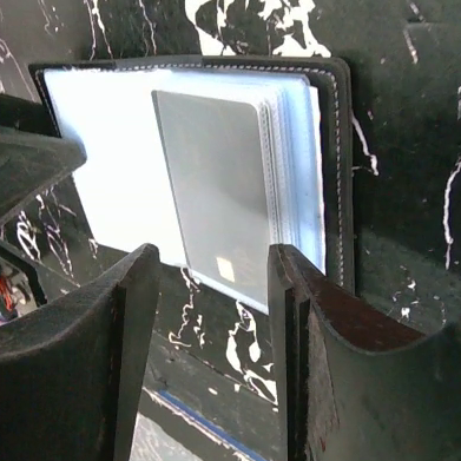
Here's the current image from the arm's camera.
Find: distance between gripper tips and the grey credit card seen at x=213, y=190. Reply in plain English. Measured at the fingertips, my distance to the grey credit card seen at x=213, y=190 is 1.5 in.
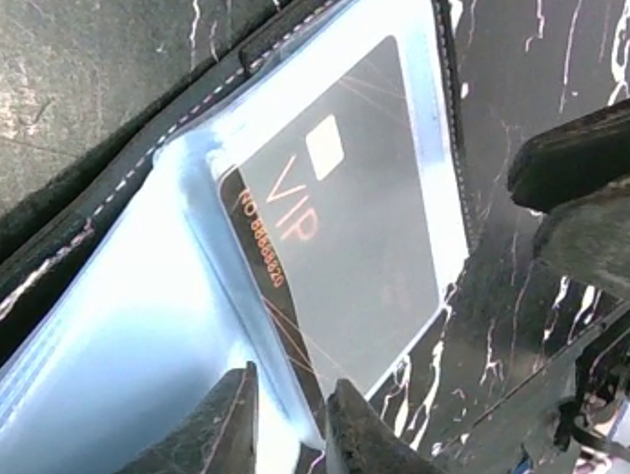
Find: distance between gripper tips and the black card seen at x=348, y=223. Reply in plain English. Measured at the fingertips, my distance to the black card seen at x=348, y=223 is 1.5 in.
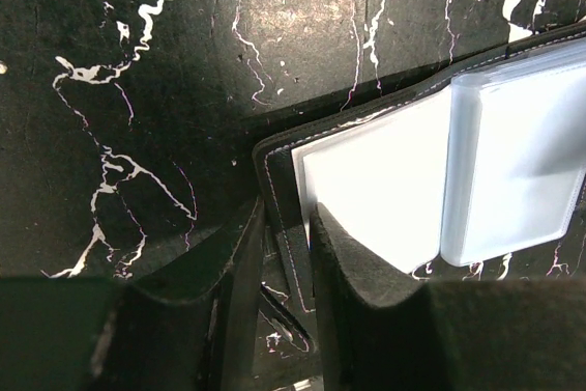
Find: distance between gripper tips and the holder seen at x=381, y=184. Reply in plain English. Measured at the fingertips, my distance to the holder seen at x=381, y=184 is 1.5 in.
